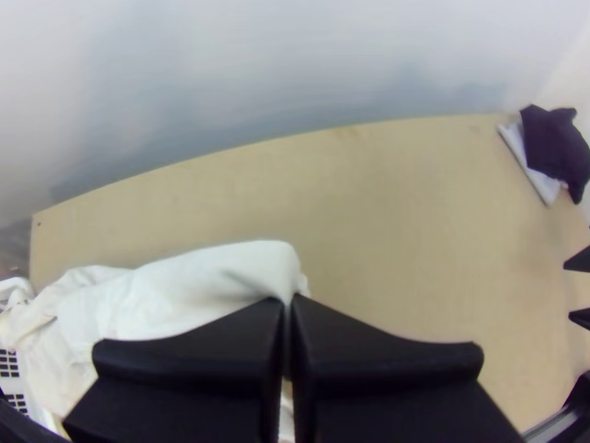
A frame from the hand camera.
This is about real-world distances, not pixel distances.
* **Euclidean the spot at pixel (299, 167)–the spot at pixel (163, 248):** 229mm.
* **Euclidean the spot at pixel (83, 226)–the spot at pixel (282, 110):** 433mm.
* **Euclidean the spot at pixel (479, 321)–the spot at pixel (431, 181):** 237mm.
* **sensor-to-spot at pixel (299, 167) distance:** 419mm.
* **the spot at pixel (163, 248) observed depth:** 357mm.
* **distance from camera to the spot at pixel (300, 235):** 376mm.
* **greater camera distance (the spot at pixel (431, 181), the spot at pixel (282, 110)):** The spot at pixel (282, 110).
